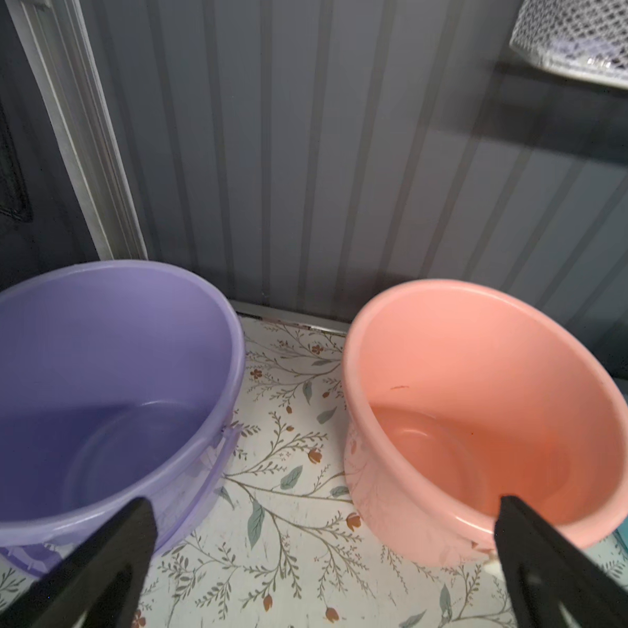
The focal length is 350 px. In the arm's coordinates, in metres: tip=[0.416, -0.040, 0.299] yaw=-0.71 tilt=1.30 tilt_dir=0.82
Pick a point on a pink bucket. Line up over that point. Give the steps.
Pink bucket: at (488, 392)
Going straight down, the gripper lands: below the image
Error right in the image ≈ 0.205 m
Error up in the image ≈ 0.187 m
Image right, in the arm's axes = (cos(yaw), sin(yaw)) = (cos(-0.71), sin(-0.71)) = (0.758, -0.652)
Image up, in the arm's axes = (-sin(yaw), cos(yaw)) = (0.652, 0.758)
Move = error right × image right + error up × image up = 0.205 × (0.758, -0.652) + 0.187 × (0.652, 0.758) = (0.277, 0.008) m
Goal = tip + move = (0.416, -0.040) + (0.277, 0.008) = (0.693, -0.032) m
Length of the move = √(0.277² + 0.008²) = 0.277 m
Lined up already (within 0.02 m)? 0.277 ≥ 0.02, so no
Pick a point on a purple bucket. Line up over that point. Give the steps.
Purple bucket: at (60, 381)
Going straight down, the gripper lands: below the image
Error right in the image ≈ -0.220 m
Error up in the image ≈ 0.166 m
Image right, in the arm's axes = (cos(yaw), sin(yaw)) = (cos(-0.71), sin(-0.71)) = (0.758, -0.652)
Image up, in the arm's axes = (-sin(yaw), cos(yaw)) = (0.652, 0.758)
Move = error right × image right + error up × image up = -0.220 × (0.758, -0.652) + 0.166 × (0.652, 0.758) = (-0.059, 0.269) m
Goal = tip + move = (0.416, -0.040) + (-0.059, 0.269) = (0.357, 0.229) m
Length of the move = √((-0.059)² + 0.269²) = 0.275 m
Lined up already (within 0.02 m)? 0.275 ≥ 0.02, so no
